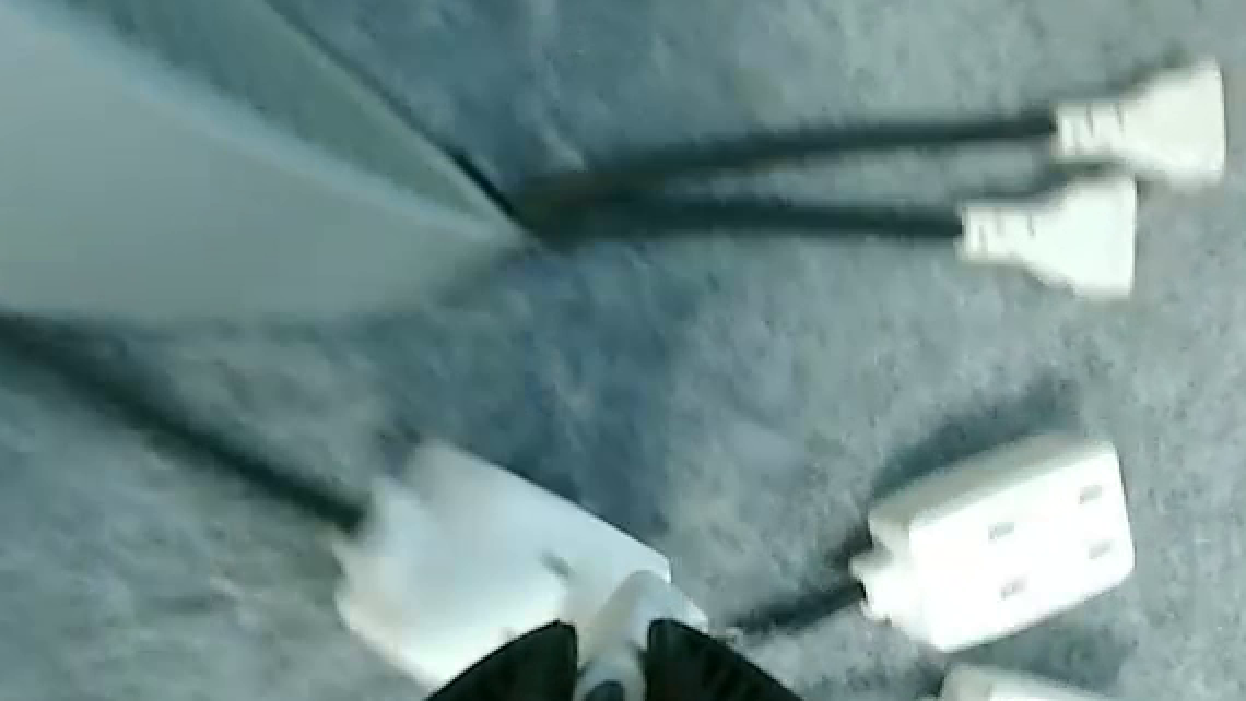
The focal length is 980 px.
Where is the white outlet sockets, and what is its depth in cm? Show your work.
Location: (991, 540)
Edges: (865, 595), (1125, 492)
Span in pixels = √((1125 - 865)² + (595 - 492)²) = 280 px
Real span ≈ 5.6 cm
Distance = focal length · real span / span in pixels = 980 · 5.6 / 280 = 19.6 cm
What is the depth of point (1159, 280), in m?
0.205
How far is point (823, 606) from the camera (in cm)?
19.1
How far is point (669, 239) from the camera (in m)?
0.171
